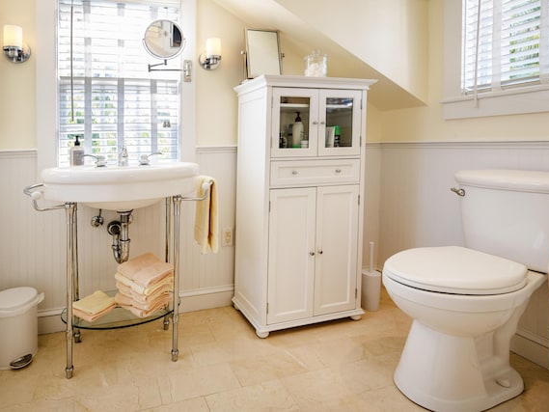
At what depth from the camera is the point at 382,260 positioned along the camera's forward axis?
289cm

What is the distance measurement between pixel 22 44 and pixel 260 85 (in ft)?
3.61

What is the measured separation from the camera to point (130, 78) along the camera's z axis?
2.17 m

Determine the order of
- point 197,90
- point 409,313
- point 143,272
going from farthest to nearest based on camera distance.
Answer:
point 197,90, point 143,272, point 409,313

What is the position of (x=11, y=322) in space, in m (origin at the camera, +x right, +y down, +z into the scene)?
(-1.12, 0.50, 1.77)

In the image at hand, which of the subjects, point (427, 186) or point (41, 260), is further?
point (427, 186)

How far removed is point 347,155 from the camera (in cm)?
217

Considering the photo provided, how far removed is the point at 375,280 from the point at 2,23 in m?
2.27

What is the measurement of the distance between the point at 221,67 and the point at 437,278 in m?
1.57

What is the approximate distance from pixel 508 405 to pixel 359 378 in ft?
1.78

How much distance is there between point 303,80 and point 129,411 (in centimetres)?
157

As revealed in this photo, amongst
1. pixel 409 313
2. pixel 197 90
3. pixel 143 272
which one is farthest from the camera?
pixel 197 90

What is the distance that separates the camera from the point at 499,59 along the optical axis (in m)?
2.01

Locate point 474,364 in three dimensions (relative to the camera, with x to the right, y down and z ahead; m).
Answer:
(0.73, 0.58, 1.56)

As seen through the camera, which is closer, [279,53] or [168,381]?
[168,381]

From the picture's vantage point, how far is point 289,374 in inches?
69.9

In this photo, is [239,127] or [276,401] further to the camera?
[239,127]

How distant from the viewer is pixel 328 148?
2.12m

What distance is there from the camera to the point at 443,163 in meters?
2.34

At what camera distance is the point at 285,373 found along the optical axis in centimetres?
178

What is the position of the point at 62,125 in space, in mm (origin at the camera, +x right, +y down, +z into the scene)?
(-1044, -394, 2049)

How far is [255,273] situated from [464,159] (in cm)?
122

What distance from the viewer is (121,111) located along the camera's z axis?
7.09ft
